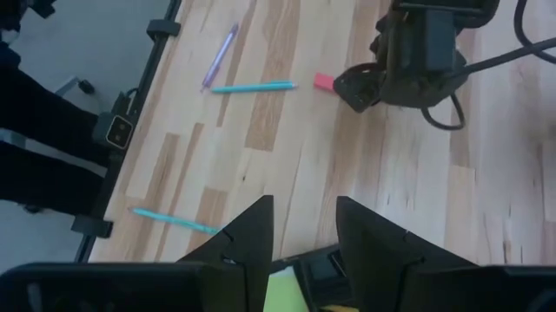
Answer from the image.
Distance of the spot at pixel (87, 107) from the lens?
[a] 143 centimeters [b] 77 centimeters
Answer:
a
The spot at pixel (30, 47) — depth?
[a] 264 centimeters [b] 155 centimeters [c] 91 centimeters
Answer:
b
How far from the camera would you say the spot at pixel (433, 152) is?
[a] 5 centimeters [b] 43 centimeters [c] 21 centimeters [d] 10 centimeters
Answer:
b
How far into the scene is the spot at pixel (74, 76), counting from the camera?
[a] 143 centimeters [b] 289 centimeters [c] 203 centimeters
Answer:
a
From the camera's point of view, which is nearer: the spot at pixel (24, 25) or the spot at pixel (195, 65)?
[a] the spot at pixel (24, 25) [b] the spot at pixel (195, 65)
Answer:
b
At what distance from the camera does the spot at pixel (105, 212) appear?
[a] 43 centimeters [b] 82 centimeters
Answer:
a
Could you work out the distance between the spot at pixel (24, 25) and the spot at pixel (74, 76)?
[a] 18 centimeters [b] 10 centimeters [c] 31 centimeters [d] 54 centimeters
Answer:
d
